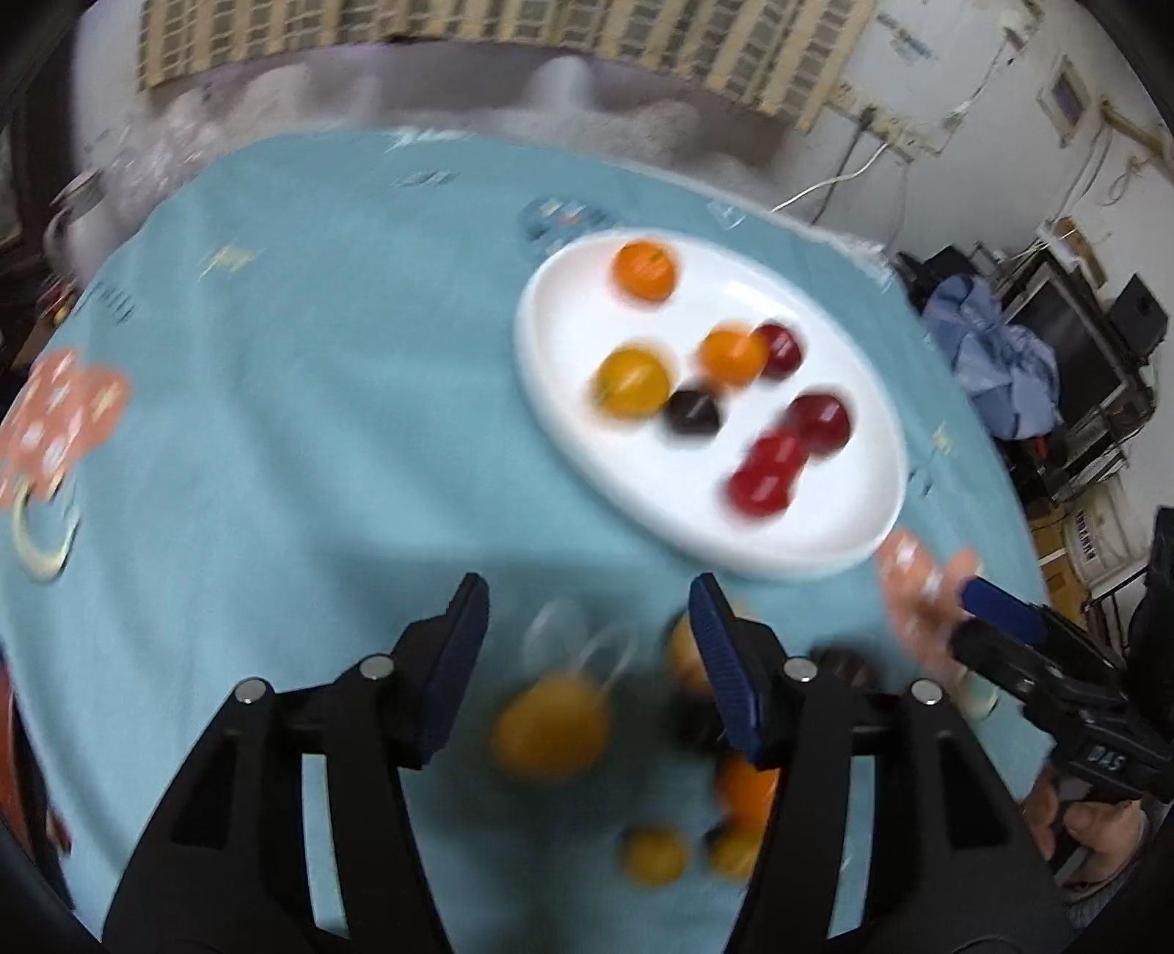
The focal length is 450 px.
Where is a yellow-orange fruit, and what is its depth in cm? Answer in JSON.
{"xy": [551, 726], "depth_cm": 12.7}
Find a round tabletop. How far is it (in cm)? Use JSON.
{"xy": [308, 410], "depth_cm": 18.3}
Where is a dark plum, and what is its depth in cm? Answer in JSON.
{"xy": [692, 414], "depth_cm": 21.6}
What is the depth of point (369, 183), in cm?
29.6
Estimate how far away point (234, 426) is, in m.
0.165
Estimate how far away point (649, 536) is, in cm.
20.1
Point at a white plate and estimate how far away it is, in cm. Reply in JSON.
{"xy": [573, 309], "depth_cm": 25.7}
